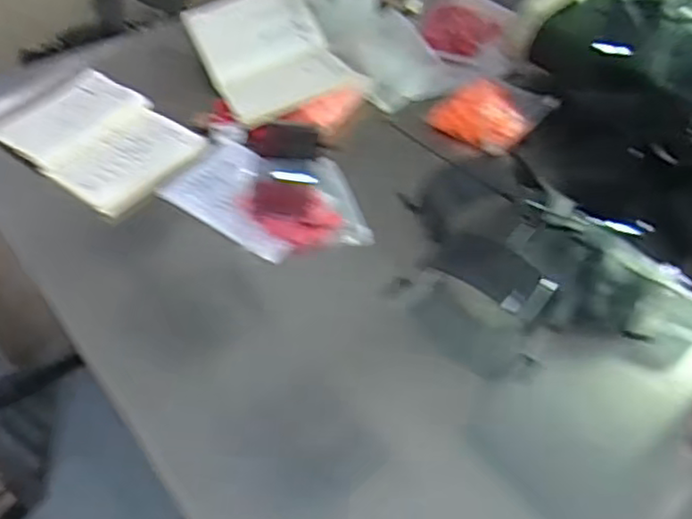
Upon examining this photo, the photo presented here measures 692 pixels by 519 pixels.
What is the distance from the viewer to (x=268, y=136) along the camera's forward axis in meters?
0.927

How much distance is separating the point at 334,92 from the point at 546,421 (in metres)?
0.642

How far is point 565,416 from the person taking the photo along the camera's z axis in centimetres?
110.6

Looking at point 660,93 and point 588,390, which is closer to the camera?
point 660,93

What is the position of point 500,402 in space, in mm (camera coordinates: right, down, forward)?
(282, 261, 1256)

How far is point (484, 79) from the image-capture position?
1.038m

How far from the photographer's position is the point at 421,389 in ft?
4.747

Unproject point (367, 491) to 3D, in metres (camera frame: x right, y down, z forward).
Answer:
(0.047, 0.500, 1.486)

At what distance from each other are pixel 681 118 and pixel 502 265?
0.267 metres

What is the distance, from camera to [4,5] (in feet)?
5.403

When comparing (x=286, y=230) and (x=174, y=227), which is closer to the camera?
(x=286, y=230)

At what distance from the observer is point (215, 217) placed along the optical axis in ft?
2.713

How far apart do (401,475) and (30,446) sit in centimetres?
81.6

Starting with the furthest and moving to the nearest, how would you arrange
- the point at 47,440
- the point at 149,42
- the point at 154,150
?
the point at 47,440
the point at 149,42
the point at 154,150

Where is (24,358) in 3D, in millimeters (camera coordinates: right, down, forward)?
(-698, 216, 1498)

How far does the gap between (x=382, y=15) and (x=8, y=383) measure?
1102 millimetres

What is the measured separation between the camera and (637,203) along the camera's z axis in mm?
871

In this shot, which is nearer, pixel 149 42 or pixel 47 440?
pixel 149 42

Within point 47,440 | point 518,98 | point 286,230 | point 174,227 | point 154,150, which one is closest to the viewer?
point 286,230

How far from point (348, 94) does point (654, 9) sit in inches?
16.48

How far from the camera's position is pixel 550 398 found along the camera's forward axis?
1132 millimetres

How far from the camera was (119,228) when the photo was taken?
1.755m

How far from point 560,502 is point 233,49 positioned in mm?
879
